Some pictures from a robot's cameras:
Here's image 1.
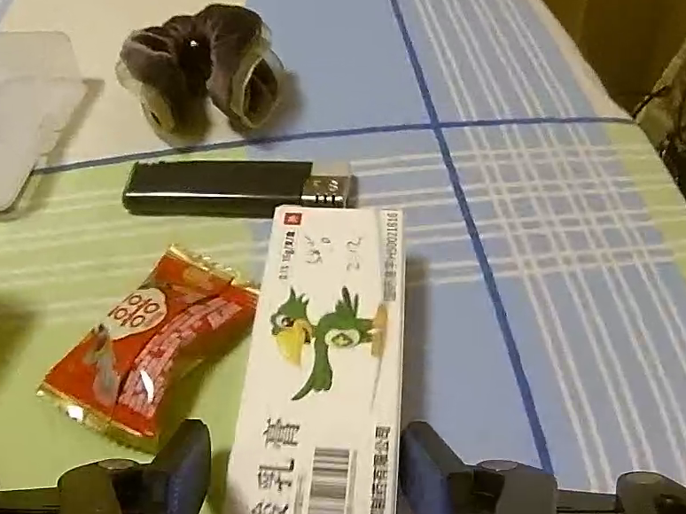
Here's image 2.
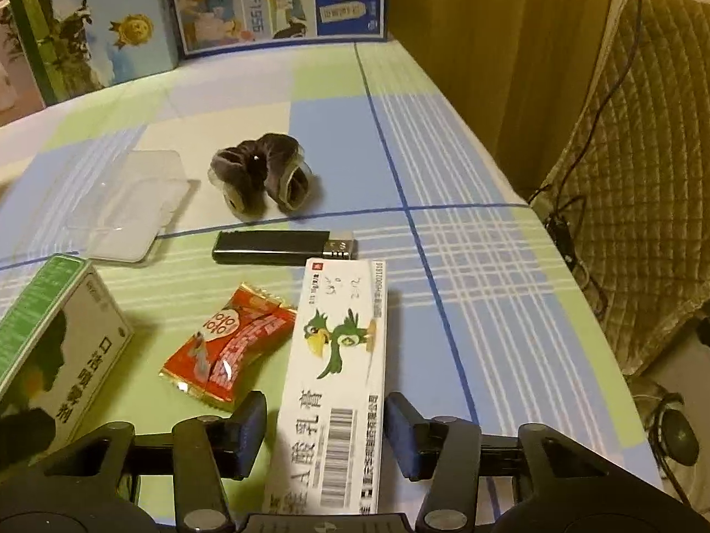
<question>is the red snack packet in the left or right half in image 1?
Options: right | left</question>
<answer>left</answer>
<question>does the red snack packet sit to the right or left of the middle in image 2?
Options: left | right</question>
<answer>left</answer>
